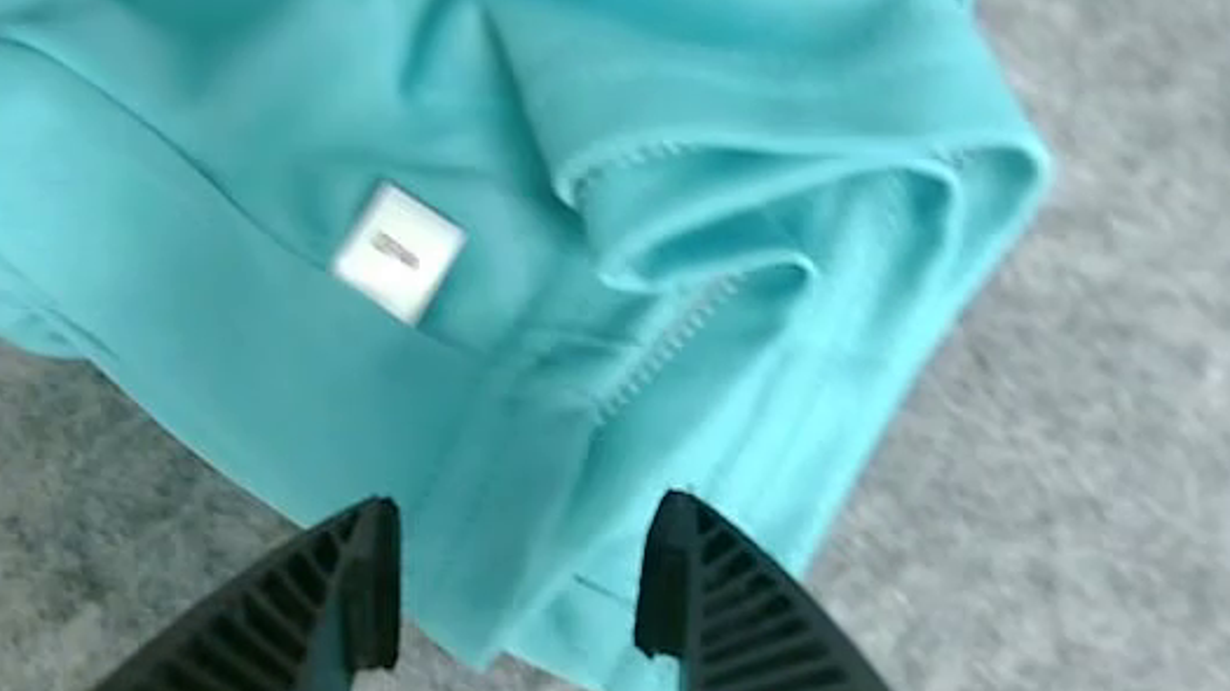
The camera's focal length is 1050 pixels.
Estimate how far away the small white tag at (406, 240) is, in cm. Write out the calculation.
Actual size ≈ 1.6 cm
Edge pixels: (370, 299), (427, 208)
Apparent size = √((427 − 370)² + (299 − 208)²) = 107 px
Depth = focal length × actual size / apparent size = 1050 × 1.6 / 107 = 15.7 cm
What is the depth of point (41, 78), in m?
0.147
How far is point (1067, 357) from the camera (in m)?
0.177
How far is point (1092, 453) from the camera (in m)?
0.174
